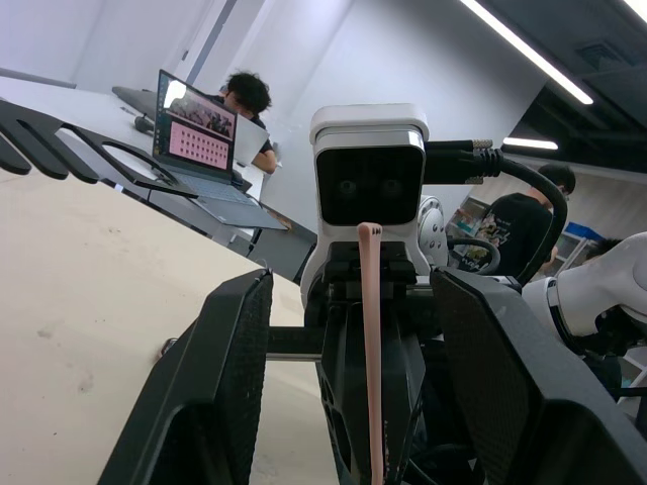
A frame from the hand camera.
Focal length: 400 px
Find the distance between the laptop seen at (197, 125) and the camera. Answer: 39.7 in.
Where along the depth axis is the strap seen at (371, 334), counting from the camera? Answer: 4.0 in.
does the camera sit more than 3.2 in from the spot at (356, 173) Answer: Yes.
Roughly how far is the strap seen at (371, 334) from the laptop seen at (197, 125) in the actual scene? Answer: 40.0 in.
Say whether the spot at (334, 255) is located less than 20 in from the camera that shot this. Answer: Yes.
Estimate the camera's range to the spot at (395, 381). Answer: 4.5 in.
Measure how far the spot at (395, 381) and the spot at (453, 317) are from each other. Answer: 1.4 in.
